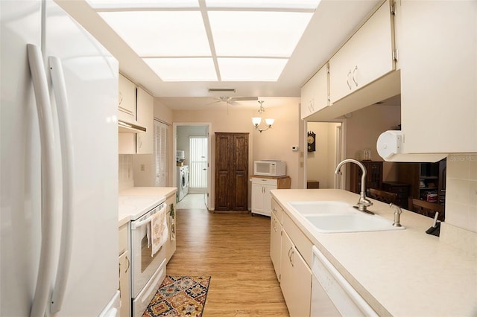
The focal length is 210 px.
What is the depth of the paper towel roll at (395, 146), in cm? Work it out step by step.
Endpoints: (377, 152), (447, 154)
True span: about 33.6 cm
Span in pixels = sqrt((447 - 377)^2 + (154 - 152)^2) = 70 px
Distance = focal length * true span / span in pixels = 210 * 33.6 / 70 = 100.8 cm
